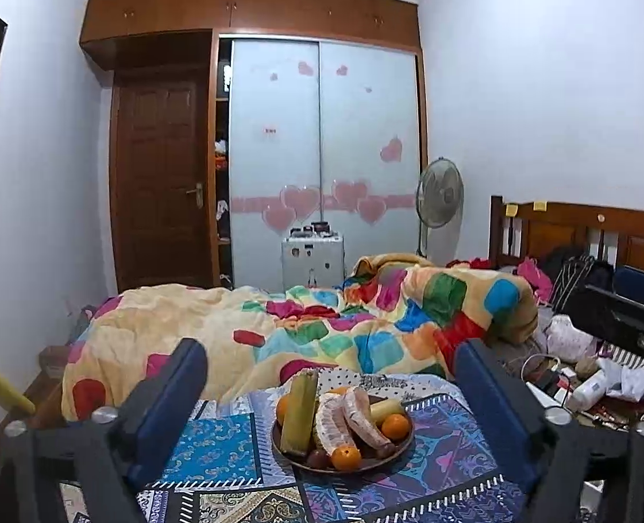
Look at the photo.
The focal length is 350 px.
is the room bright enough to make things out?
yes, it's well lit
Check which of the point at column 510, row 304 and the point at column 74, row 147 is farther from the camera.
the point at column 74, row 147
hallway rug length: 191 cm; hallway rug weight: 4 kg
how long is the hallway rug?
191 cm
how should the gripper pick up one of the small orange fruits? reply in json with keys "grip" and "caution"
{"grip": "close gently around the sides of the fruit", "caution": "don't squeeze hard or knock the other fruit next to it"}
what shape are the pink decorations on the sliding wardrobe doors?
they're mostly heart shaped.
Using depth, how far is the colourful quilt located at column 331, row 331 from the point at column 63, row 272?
189 centimeters
